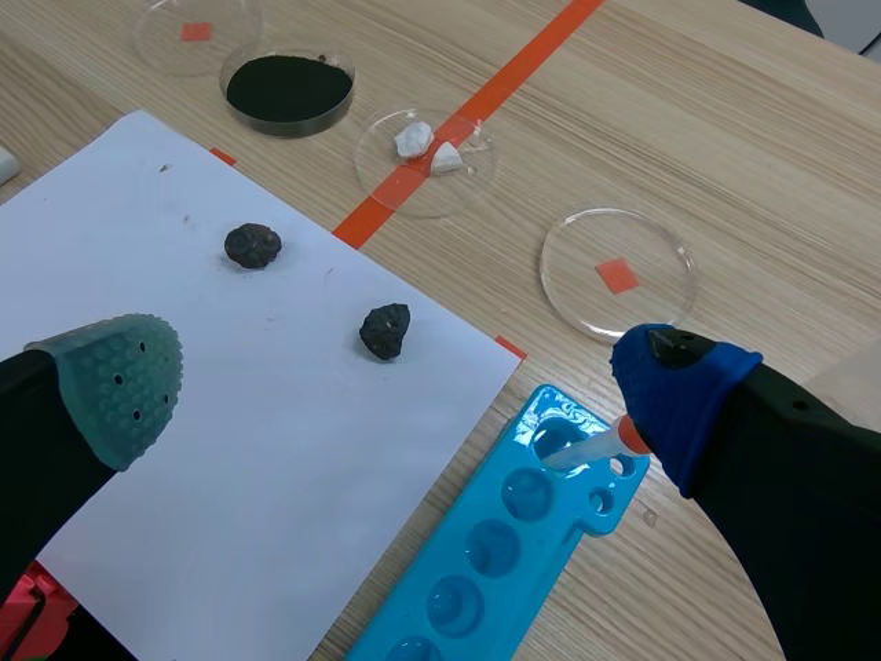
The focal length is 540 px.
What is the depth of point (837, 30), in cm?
84.5
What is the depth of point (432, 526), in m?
0.25
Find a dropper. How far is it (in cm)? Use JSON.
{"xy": [606, 446], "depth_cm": 17.0}
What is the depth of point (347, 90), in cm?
35.5
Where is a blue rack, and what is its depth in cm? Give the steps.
Location: (510, 552)
Endpoints: (443, 519), (548, 592)
Size in the image = √((548 - 443)² + (592 - 519)²) = 128 px
True size ≈ 5.0 cm
Distance = focal length · true size / size in the image = 540 · 5.0 / 128 = 21.1 cm
